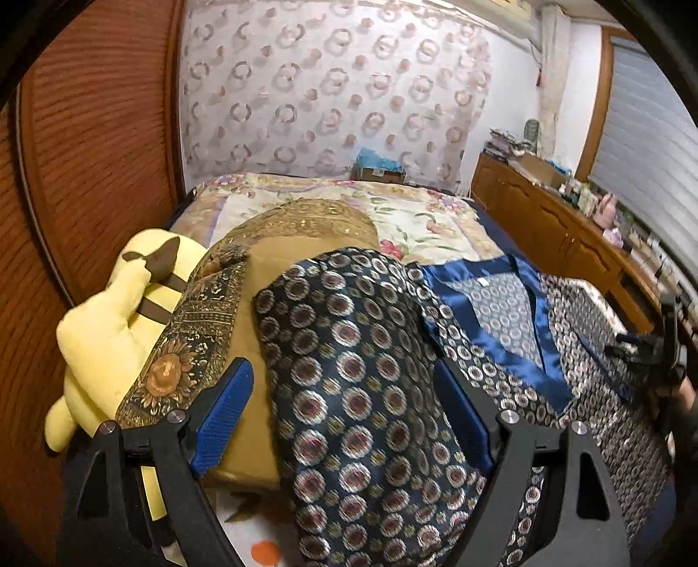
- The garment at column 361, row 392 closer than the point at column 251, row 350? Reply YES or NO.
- YES
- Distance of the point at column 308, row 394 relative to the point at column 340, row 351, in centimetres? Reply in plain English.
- Taking depth into account, the point at column 340, row 351 and the point at column 308, row 394 are 3 centimetres apart.
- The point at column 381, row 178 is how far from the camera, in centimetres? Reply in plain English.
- The range from the camera to the point at column 381, row 178 is 167 centimetres.
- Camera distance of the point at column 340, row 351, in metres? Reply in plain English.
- The distance from the camera to the point at column 340, row 351 is 0.14 metres.
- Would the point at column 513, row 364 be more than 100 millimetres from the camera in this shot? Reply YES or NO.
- YES
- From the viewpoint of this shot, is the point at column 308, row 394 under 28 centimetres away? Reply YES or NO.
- YES
